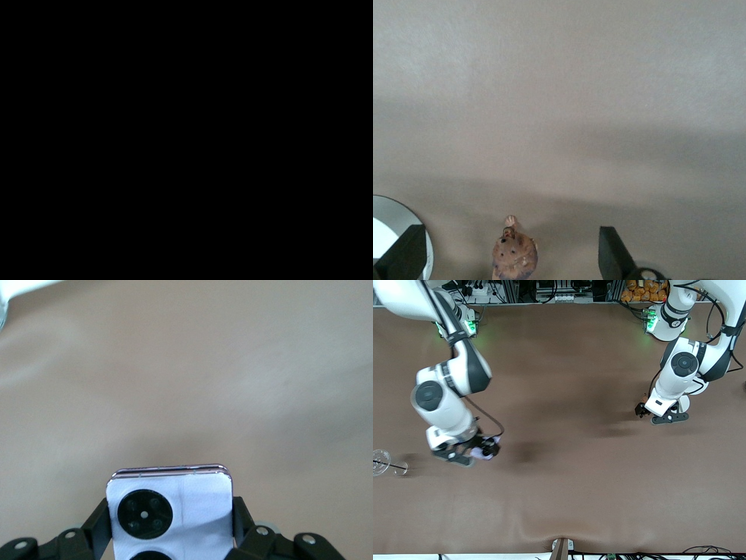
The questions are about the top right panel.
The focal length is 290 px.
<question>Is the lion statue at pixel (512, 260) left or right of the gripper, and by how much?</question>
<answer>0.002 m left.</answer>
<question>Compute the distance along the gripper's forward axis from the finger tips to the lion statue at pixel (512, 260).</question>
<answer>0.031 m.</answer>
